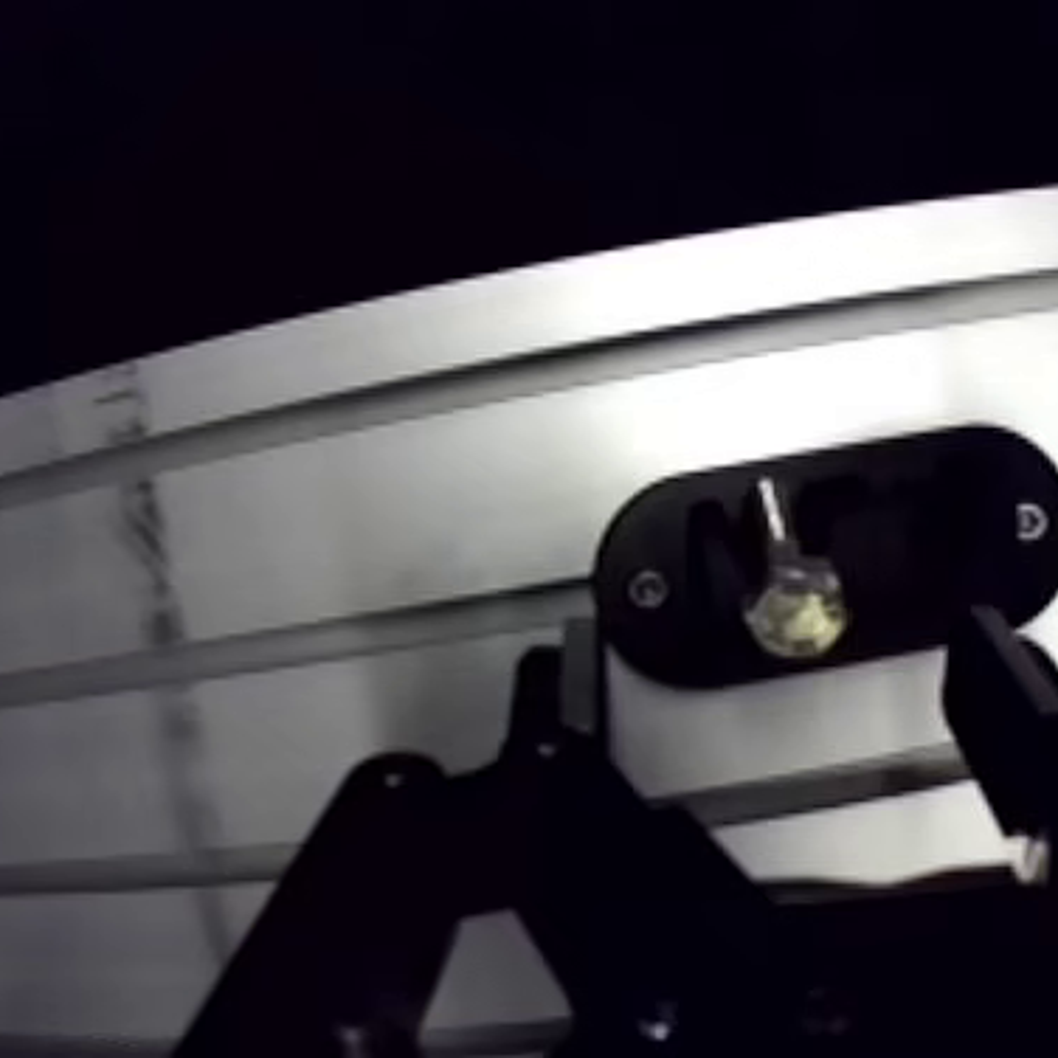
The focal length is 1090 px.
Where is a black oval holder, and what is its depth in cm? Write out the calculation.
Position in the image: (929, 536)
Edge pixels: (816, 450), (853, 663)
Apparent size = √((853 − 816)² + (663 − 450)²) = 216 px
Real size ≈ 4.5 cm
Distance from the camera = focal length × real size ÷ apparent size = 1090 × 4.5 ÷ 216 = 22.7 cm
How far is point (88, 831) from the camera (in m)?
0.242
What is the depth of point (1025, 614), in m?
0.213
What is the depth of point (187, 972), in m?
0.240
